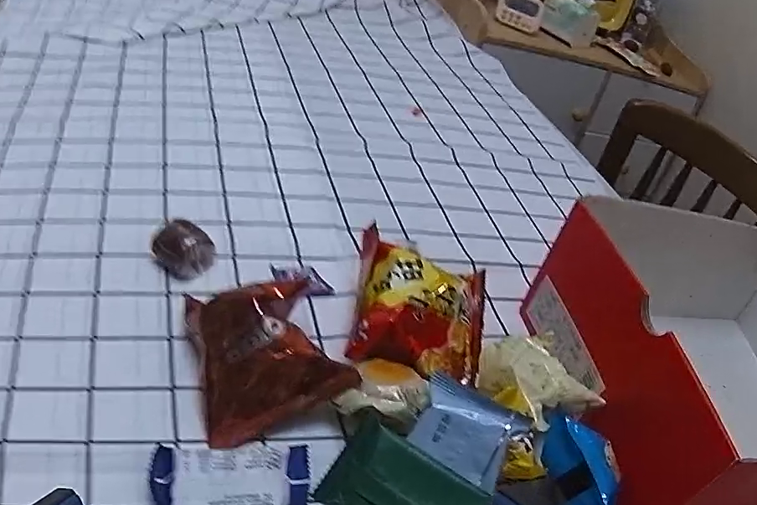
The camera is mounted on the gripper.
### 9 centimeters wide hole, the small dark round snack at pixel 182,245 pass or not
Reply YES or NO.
YES

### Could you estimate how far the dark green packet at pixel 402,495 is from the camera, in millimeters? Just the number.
312

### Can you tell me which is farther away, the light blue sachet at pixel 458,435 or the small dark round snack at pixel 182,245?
small dark round snack

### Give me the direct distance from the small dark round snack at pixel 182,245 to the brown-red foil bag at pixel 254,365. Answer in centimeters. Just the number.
11.6

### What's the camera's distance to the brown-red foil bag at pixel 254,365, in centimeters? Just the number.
33.5

